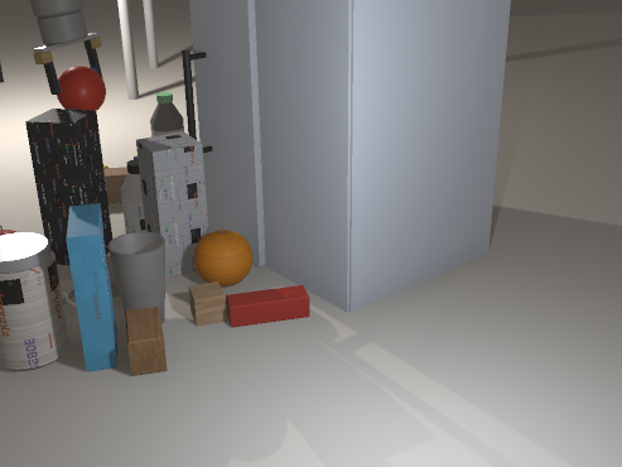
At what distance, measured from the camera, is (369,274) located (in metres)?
1.000

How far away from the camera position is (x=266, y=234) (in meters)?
1.098

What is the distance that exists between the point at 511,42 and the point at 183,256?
187.5cm

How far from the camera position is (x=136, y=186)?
113.7cm

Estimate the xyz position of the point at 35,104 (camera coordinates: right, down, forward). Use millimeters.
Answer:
(-715, -337, 2011)

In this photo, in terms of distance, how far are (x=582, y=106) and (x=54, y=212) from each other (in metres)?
1.298

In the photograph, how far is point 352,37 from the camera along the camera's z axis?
862 mm

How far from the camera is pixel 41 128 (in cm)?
105.2

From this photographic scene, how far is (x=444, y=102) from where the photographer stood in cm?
99.2

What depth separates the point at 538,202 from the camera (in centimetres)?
133.3

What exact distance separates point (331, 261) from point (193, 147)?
0.795 ft

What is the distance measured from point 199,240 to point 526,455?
541 mm

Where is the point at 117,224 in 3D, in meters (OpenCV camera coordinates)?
(-0.317, -0.016, 1.275)

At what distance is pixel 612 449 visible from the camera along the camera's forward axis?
29.79 inches

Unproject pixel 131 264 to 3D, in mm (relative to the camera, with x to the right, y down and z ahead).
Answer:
(-212, 36, 917)

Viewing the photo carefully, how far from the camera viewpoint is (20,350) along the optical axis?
86.7 centimetres
